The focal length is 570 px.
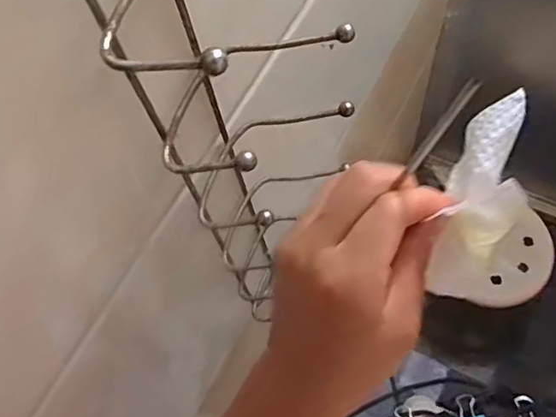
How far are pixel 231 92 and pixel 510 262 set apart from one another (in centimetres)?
101.4

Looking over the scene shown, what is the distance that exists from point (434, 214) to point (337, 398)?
0.099 m

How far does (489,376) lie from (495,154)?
1.306m

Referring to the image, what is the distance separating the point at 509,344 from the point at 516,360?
4.0 cm

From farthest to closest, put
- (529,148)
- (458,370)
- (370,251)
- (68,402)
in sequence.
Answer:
1. (529,148)
2. (458,370)
3. (68,402)
4. (370,251)

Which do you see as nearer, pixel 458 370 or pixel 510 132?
pixel 510 132

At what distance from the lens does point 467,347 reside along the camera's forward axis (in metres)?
1.504

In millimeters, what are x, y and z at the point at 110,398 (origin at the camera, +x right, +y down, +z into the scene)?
(-159, 180, 547)

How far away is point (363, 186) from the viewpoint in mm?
245

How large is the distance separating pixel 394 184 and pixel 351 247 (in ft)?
0.109

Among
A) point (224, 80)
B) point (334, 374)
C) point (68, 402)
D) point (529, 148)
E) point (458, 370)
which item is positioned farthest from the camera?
point (529, 148)

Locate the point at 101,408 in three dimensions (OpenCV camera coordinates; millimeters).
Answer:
(-165, 186, 537)

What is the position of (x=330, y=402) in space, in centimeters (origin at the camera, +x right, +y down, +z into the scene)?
(2.5, 9.2, 27.5)

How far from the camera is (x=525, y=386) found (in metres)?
1.475

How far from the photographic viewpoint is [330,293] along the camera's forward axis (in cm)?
23.1

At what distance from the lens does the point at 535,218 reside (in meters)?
1.274

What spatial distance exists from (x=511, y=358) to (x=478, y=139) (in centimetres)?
141.8

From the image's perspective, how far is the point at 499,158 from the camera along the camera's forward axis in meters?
0.245

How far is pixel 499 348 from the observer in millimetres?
1505

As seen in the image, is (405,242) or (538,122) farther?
(538,122)

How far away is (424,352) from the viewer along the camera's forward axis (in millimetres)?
1485

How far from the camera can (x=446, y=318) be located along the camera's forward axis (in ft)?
5.005

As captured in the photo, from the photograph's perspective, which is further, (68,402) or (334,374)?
(68,402)
